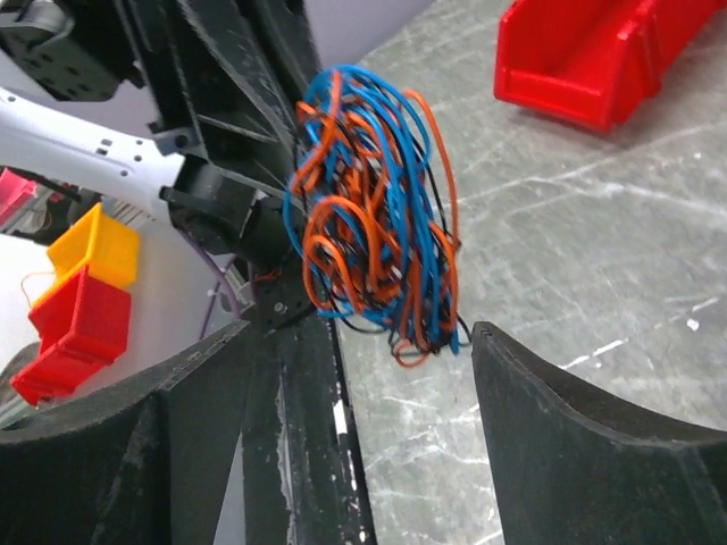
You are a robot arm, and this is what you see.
Quick check: how far is the spot at (x=698, y=34) from the spot at (x=574, y=388)?
A) 1403 millimetres B) 427 millimetres C) 635 millimetres D) 944 millimetres
B) 427 millimetres
Straight-line distance, the spot at (x=262, y=263) to the spot at (x=237, y=204)?
A) 177 millimetres B) 44 millimetres C) 88 millimetres
C) 88 millimetres
The spot at (x=322, y=479) and the spot at (x=291, y=190): distance?
A) 164 millimetres B) 575 millimetres C) 1076 millimetres D) 307 millimetres
D) 307 millimetres
In terms of depth, which comes first from the camera: the spot at (x=262, y=263) or the spot at (x=574, y=388)?
A) the spot at (x=574, y=388) B) the spot at (x=262, y=263)
A) the spot at (x=574, y=388)
